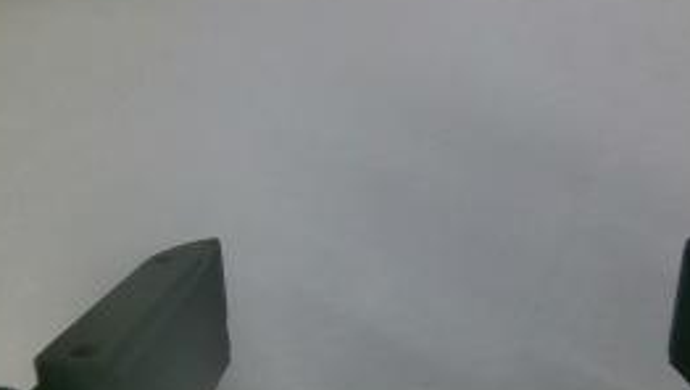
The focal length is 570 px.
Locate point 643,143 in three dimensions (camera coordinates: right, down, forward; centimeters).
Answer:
(8.4, -1.5, 15.5)

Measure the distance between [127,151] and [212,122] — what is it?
23 millimetres

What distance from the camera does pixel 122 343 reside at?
66mm

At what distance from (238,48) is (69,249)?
0.247 feet

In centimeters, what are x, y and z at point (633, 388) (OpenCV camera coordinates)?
(6.4, 4.3, 11.8)

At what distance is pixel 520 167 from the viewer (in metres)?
0.15

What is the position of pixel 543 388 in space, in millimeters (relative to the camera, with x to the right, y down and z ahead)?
(44, 42, 120)

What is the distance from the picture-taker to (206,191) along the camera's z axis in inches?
5.97

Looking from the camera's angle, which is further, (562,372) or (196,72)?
(196,72)

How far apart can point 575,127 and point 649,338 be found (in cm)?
6.3

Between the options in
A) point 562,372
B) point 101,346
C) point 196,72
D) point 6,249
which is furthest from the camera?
point 196,72

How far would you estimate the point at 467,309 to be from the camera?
0.13 metres

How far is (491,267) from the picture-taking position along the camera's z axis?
13.6 cm

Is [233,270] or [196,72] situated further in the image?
[196,72]

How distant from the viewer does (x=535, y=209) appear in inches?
5.70

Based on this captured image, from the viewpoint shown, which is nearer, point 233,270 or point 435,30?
point 233,270

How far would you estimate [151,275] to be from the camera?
8.5 centimetres

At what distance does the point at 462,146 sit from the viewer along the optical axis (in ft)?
0.51

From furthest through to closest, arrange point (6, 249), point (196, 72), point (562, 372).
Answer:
point (196, 72) → point (6, 249) → point (562, 372)

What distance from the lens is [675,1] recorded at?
186mm

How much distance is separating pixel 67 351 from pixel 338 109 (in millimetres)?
113

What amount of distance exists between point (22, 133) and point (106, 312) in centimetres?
11.1

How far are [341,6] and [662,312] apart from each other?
0.13 metres
